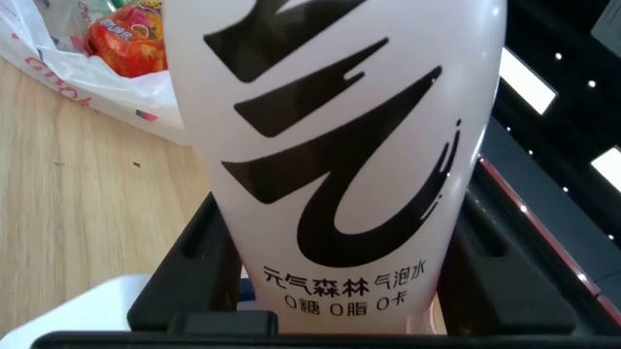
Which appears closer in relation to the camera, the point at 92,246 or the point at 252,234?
the point at 252,234

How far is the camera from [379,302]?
0.078 metres

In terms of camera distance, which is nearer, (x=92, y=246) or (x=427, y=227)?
(x=427, y=227)

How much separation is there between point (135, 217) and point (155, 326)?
175 mm

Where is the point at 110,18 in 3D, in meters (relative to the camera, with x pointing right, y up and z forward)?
(-0.173, 0.135, 0.272)

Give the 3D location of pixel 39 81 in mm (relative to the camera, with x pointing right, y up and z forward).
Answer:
(-178, 61, 207)

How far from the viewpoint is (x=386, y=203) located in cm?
6.2

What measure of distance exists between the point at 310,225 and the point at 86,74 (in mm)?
183

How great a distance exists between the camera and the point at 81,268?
0.532 ft

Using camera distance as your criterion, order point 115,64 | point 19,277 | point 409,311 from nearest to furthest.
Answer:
1. point 409,311
2. point 19,277
3. point 115,64

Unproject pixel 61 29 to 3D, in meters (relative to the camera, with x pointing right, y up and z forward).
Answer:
(-0.204, 0.120, 0.258)

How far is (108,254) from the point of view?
179mm

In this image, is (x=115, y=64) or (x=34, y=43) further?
(x=115, y=64)

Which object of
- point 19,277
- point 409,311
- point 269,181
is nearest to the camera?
point 269,181

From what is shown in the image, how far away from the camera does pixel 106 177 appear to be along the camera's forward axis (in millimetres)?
212

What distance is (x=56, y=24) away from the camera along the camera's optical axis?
10.11 inches

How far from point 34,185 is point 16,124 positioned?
0.134 feet

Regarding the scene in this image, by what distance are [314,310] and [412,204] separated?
3.8 cm

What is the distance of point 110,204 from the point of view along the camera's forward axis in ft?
0.663

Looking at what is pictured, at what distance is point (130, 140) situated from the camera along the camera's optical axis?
26.0 centimetres

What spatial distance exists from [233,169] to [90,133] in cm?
21.6

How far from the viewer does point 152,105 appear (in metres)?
0.209
